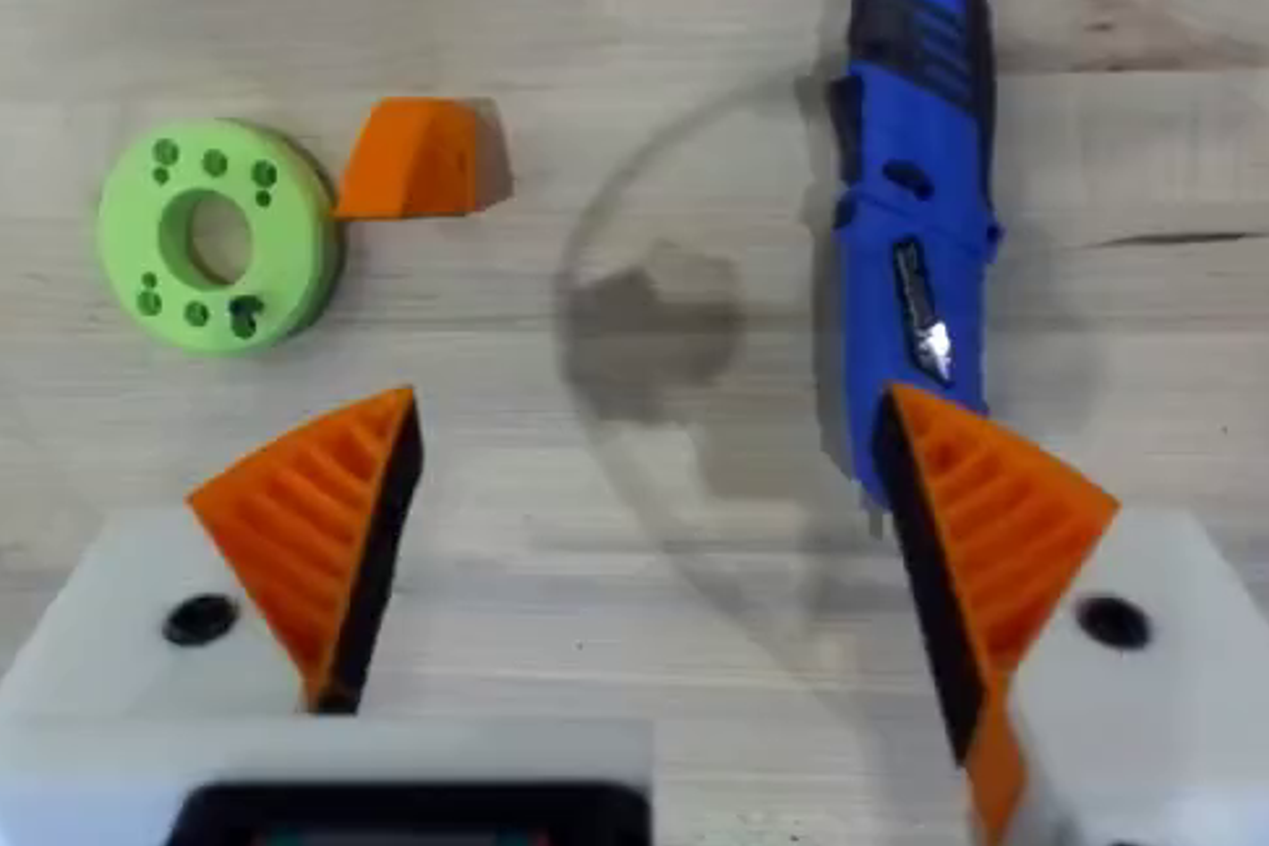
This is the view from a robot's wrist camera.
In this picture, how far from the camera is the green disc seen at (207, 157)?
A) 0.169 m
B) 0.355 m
B
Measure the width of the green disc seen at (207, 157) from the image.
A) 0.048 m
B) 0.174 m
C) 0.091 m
C
